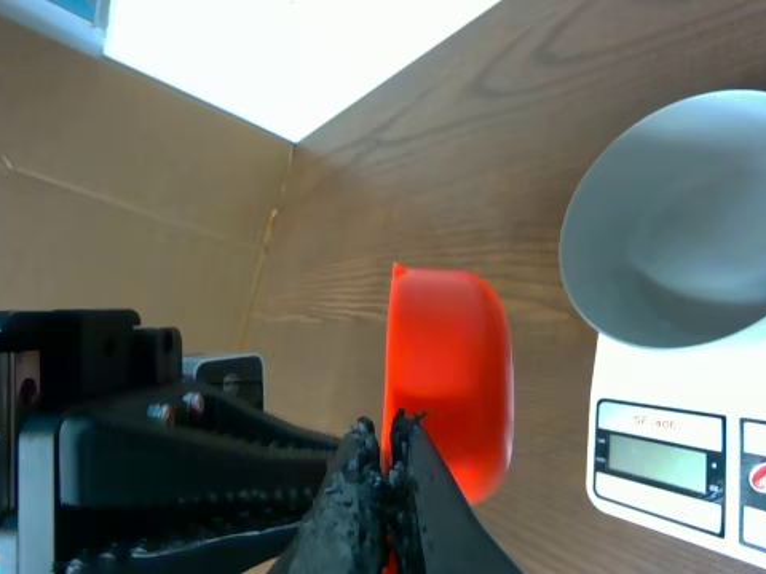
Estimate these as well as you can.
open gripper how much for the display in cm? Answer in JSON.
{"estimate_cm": 2.0}
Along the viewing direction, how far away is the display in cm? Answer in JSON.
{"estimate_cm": 26.6}
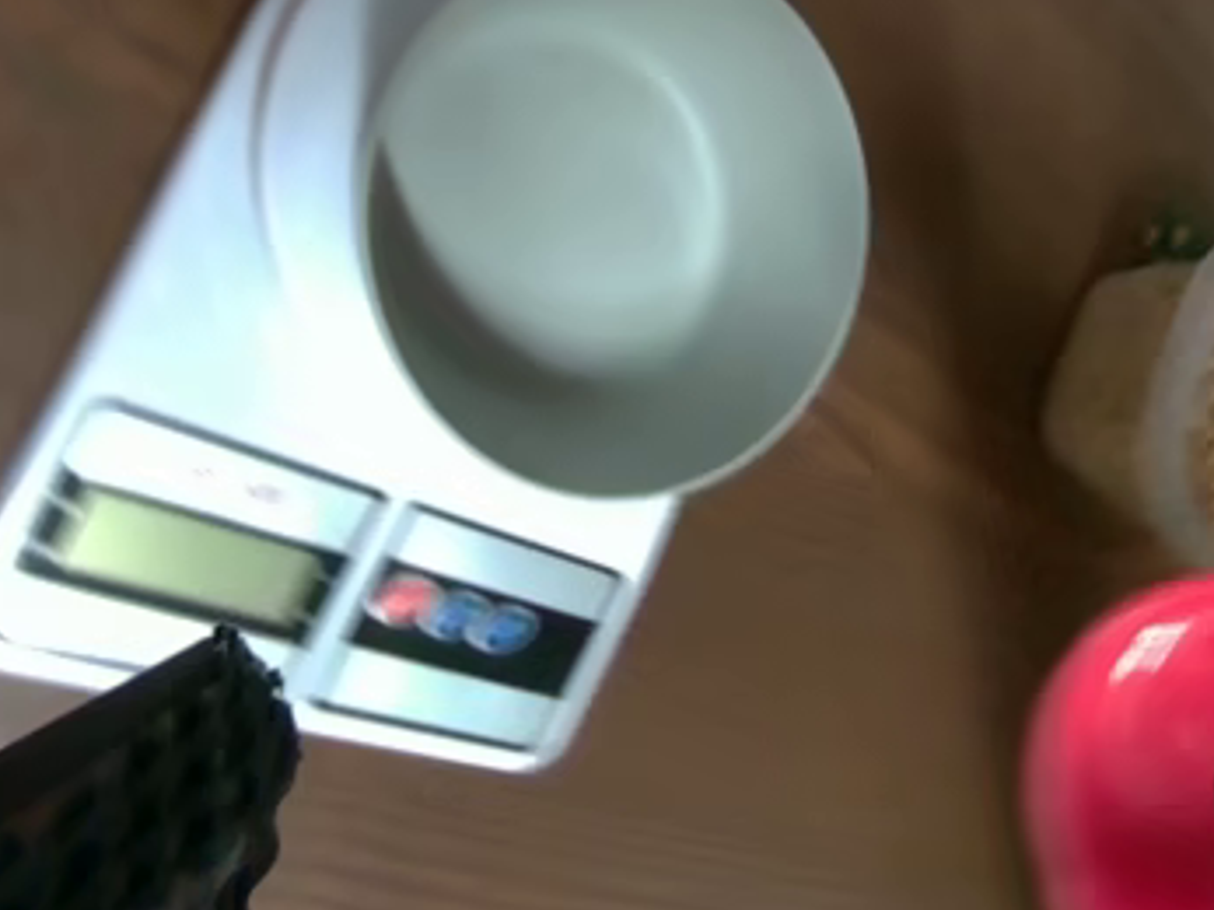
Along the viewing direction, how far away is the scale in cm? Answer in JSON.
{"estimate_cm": 25.7}
